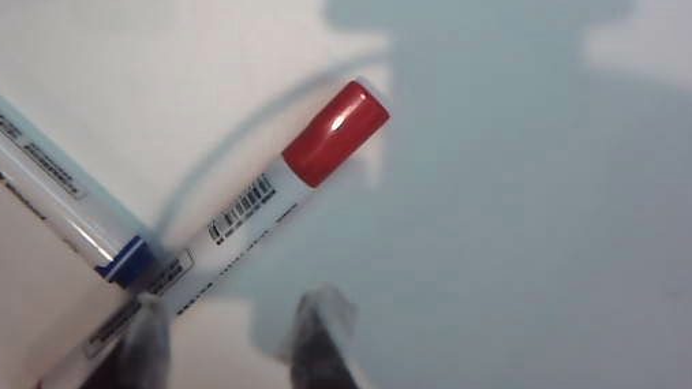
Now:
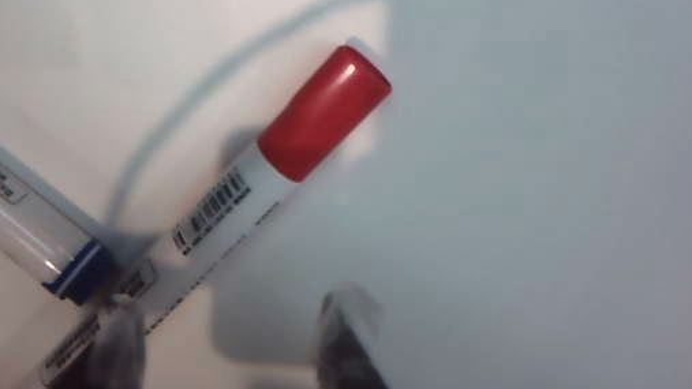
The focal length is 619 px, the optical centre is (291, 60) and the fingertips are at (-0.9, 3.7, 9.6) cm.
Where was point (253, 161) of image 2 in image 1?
[278, 168]
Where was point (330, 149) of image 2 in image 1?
[341, 161]
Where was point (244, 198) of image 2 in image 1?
[270, 198]
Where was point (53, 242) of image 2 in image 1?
[107, 233]
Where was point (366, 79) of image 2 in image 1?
[369, 108]
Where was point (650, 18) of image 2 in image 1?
[587, 79]
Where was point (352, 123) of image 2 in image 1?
[359, 142]
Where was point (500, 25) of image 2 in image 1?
[474, 78]
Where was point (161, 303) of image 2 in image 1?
[194, 287]
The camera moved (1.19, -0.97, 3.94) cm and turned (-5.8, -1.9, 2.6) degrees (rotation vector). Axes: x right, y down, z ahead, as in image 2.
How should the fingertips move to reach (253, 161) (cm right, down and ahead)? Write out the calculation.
In image 1: (278, 168)
Lens distortion: small
Corrected for the turn = (278, 168) rotated by (5.8, 1.9, -2.6) degrees = (302, 104)
Shift in y = 104 - 161 = -57 px
Pixels from centre = 104 - 60 = 44 px
Depth = (focal length × move down - pixels from centre × move ahead) / shift = (619 × (-0.97) - 44 × 3.94) / (-57) = (-600.43 - 173.36) / (-57) = -773.79 / (-57) = 13.6 cm
Right of the camera = (x - centre x) × depth / focal length = (253 - 291) × 13.6 / 619 = -0.8 cm
Down from the camera = (y - centre y) × depth / focal length = (161 - 60) × 13.6 / 619 = 2.2 cm
From the fingertips = (right, down, depth) - fingertips = (-0.8, 2.2, 13.6) - (-0.9, 3.7, 9.6) = (0.1, -1.5, 4.0) cm
If I closed now, would that point be between the fingertips? no
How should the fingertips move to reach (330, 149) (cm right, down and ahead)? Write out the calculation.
In image 1: (341, 161)
Lens distortion: small
Corrected for the turn = (341, 161) rotated by (5.8, 1.9, -2.6) degrees = (364, 95)
Shift in y = 95 - 149 = -54 px
Pixels from centre = 95 - 60 = 35 px
Depth = (focal length × move down - pixels from centre × move ahead) / shift = (619 × (-0.97) - 35 × 3.94) / (-54) = (-600.43 - 137.9) / (-54) = -738.33 / (-54) = 13.7 cm
Right of the camera = (x - centre x) × depth / focal length = (330 - 291) × 13.7 / 619 = 0.9 cm
Down from the camera = (y - centre y) × depth / focal length = (149 - 60) × 13.7 / 619 = 2.0 cm
From the fingertips = (right, down, depth) - fingertips = (0.9, 2.0, 13.7) - (-0.9, 3.7, 9.6) = (1.8, -1.7, 4.1) cm
If I closed now, would that point be between the fingertips? no
